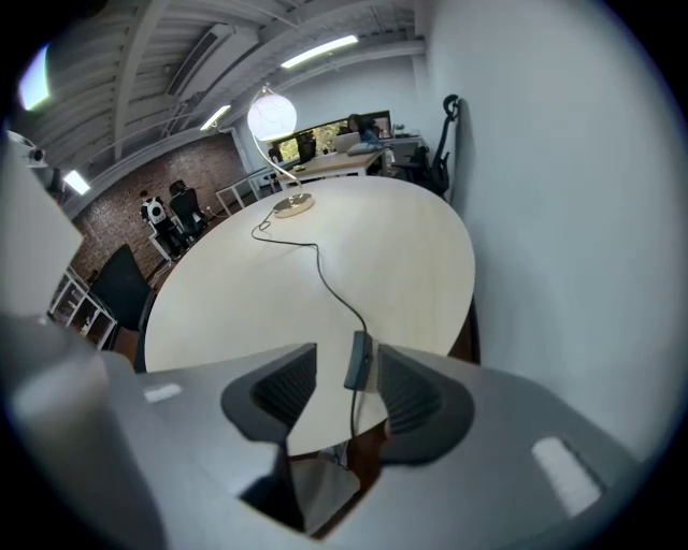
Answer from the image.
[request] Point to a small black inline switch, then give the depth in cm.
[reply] x=357, y=361, 14 centimeters
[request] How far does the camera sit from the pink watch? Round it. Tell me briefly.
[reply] I don't see any pink watch in this image.
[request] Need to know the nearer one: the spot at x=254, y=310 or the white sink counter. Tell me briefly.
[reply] I'd need a view that shows the white sink counter, and this one doesn't.
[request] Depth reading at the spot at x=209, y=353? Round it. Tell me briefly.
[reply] The spot at x=209, y=353 lies at roughly 20 centimeters from the camera.
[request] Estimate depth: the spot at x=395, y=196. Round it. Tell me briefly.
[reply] The depth of the spot at x=395, y=196 is 45 centimeters.
